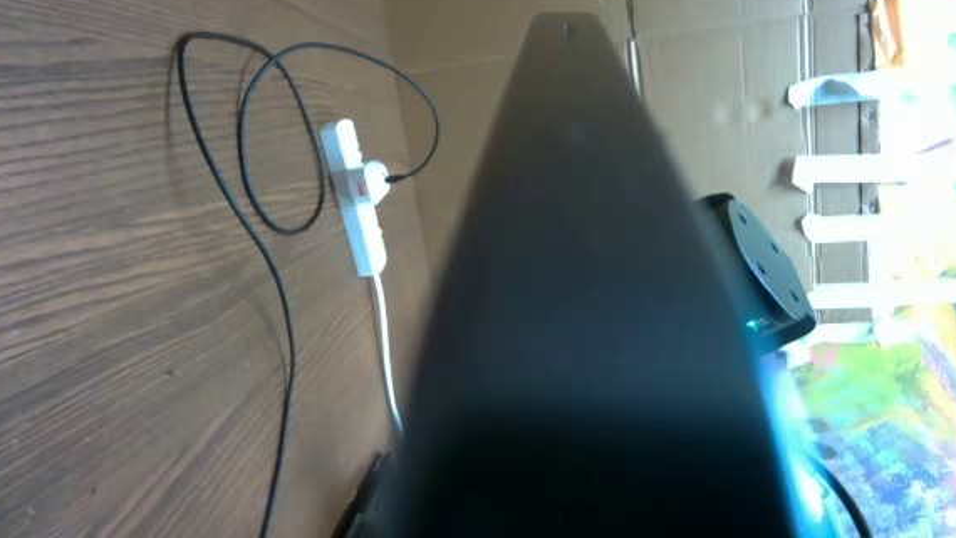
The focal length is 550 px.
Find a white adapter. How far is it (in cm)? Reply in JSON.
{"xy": [359, 185], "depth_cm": 68.0}
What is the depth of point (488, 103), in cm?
101.8
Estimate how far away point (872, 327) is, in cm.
106.3
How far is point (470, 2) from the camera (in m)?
0.989
